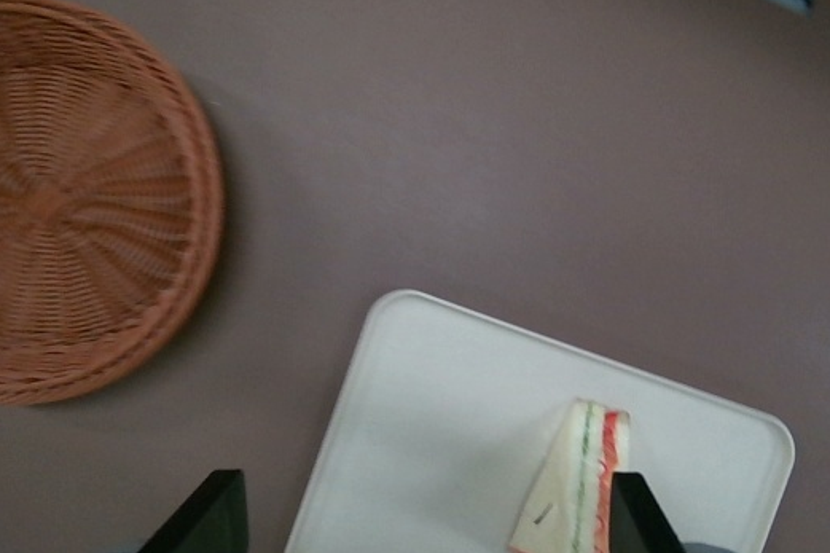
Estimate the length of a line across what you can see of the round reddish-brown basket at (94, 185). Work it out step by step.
Actual size: about 26.9 cm
Edge pixels: (93, 11), (93, 389)
Size in the image = 389 - 11 = 378 px
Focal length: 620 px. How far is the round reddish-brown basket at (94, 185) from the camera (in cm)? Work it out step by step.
Distance = focal length * actual size / size in the image = 620 * 26.9 / 378 = 44.1 cm
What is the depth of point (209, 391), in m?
0.50
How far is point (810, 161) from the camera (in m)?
0.52
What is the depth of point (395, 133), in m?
0.51
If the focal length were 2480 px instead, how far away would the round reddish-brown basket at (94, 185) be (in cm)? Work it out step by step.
Distance = focal length * actual size / size in the image = 2480 * 26.9 / 378 = 176.5 cm
